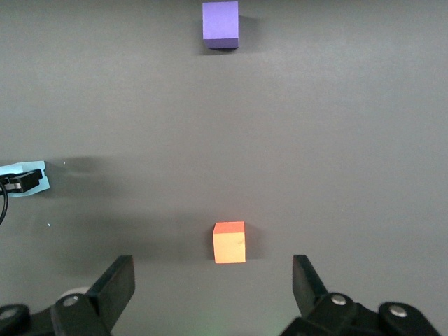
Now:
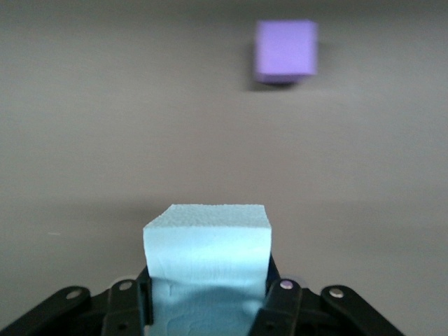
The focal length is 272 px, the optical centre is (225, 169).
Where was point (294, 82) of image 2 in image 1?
[232, 47]
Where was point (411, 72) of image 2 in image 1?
[318, 37]
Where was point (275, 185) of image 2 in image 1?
[222, 123]
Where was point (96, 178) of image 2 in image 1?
[94, 121]
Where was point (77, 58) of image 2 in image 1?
[79, 33]
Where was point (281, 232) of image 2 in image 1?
[228, 159]
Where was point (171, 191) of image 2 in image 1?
[147, 129]
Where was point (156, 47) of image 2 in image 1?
[134, 23]
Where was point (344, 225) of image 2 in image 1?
[274, 153]
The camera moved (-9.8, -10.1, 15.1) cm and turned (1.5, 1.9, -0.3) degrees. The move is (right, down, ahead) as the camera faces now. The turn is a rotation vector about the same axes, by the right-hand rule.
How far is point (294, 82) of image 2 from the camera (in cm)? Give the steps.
In image 1: (232, 47)
Lens distortion: small
With the camera's turn undone = (232, 47) rotated by (-1.5, -1.9, 0.3) degrees = (224, 56)
Disparity in x = 224 − 294 = -70 px
Pixels from centre = 224 − 225 = -1 px
Depth = (focal length × move right − pixels from centre × move ahead) / disparity = (272 × (-9.8) − (-1) × 15.1) / (-70) = (-2665.6 − (-15.1)) / (-70) = -2650.5 / (-70) = 37.9 cm
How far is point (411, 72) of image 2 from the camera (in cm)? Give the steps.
In image 1: (318, 37)
Lens distortion: small
With the camera's turn undone = (318, 37) rotated by (-1.5, -1.9, 0.3) degrees = (308, 47)
Disparity in x = 308 − 411 = -103 px
Pixels from centre = 308 − 225 = 83 px
Depth = (focal length × move right − pixels from centre × move ahead) / disparity = (272 × (-9.8) − 83 × 15.1) / (-103) = (-2665.6 − 1253.3) / (-103) = -3918.9 / (-103) = 38.0 cm
